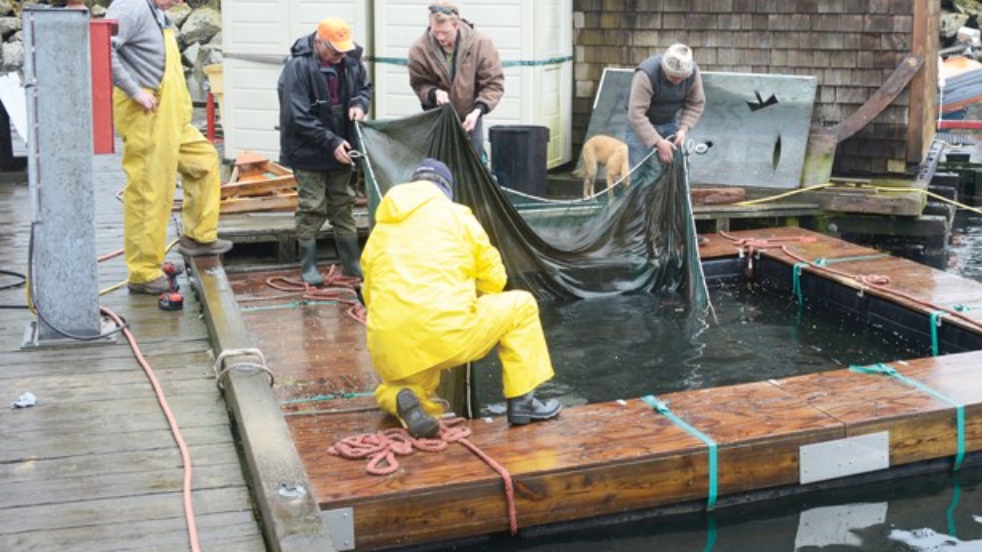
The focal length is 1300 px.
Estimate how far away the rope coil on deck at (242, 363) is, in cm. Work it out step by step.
Endpoints: (214, 371), (273, 371)
Physical span ≈ 23.6 cm
Apparent span = 273 - 214 = 59 px
Distance from the camera = focal length × physical span / apparent span = 1300 × 23.6 / 59 = 520.0 cm
